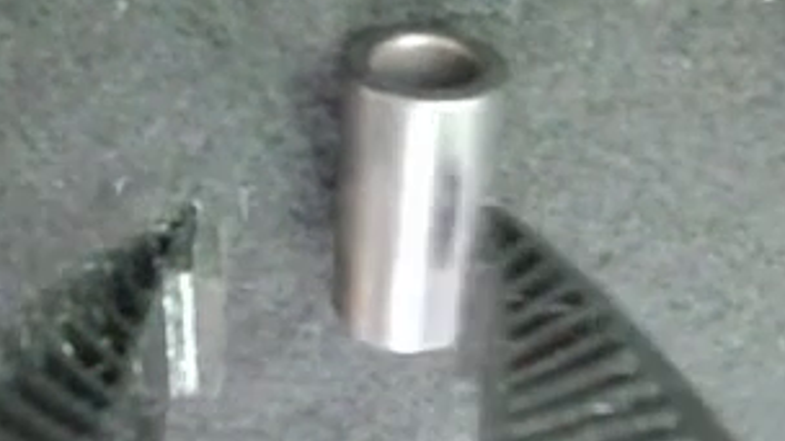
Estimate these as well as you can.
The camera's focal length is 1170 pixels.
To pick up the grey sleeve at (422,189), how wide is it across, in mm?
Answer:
17 mm
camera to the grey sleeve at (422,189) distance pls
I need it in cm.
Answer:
13.3 cm
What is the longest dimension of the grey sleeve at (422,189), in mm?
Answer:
40 mm
